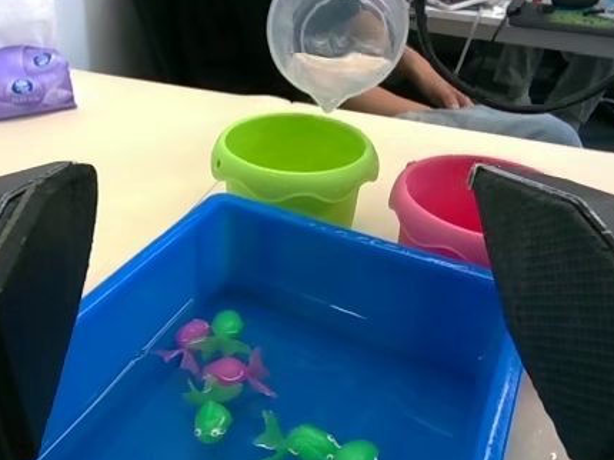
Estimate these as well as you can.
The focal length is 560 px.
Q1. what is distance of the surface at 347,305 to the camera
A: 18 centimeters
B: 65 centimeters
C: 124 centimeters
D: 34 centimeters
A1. D

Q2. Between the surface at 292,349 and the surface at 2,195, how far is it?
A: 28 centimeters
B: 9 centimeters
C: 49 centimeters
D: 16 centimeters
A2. A

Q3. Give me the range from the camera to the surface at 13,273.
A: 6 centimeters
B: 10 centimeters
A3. A

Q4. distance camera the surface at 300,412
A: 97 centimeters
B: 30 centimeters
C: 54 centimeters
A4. B

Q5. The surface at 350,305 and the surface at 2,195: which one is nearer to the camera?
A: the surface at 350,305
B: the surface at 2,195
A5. B

